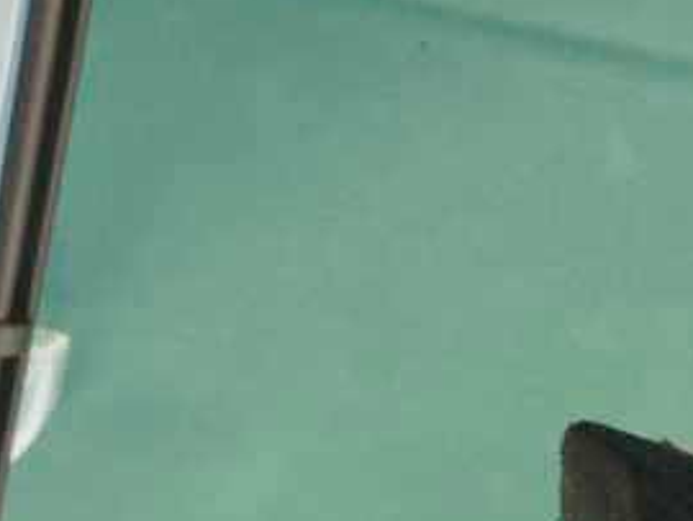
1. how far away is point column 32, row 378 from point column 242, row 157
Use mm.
66mm
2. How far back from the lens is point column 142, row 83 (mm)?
363mm
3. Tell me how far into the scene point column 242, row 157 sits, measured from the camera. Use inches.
14.4in
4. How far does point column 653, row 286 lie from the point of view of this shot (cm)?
36.4cm
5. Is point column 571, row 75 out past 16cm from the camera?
yep
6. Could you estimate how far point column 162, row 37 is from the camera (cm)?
36.0cm
